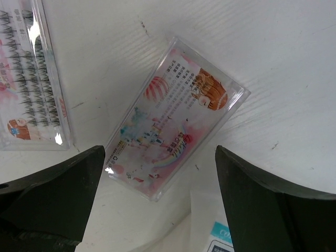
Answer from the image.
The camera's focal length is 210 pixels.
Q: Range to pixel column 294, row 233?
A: 6.1 centimetres
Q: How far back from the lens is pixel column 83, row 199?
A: 11.6 centimetres
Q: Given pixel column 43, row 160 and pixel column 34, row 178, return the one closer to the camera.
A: Pixel column 34, row 178
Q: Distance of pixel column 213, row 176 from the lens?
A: 17.5 centimetres
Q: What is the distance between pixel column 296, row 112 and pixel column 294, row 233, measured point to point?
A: 11.5 centimetres
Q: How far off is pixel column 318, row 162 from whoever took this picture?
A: 16.6 centimetres
